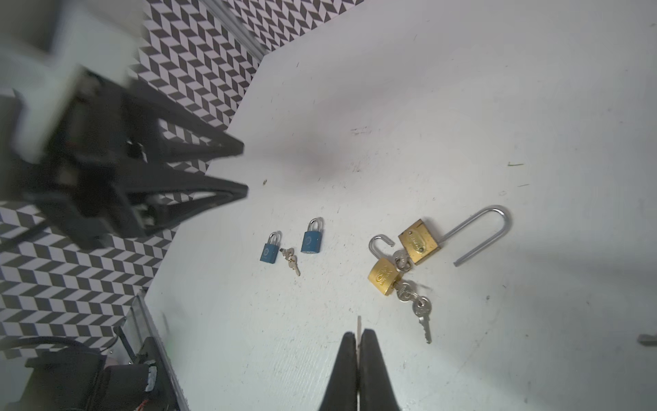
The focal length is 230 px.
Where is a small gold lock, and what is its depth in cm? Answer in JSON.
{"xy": [418, 241], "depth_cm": 19.7}
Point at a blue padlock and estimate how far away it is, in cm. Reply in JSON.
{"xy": [313, 236], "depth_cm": 27.5}
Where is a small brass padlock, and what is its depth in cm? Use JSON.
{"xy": [384, 276], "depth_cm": 20.4}
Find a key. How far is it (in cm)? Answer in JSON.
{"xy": [421, 304], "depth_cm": 18.7}
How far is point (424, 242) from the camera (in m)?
0.19
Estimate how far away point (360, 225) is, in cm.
25.2
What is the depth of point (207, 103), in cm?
66.2
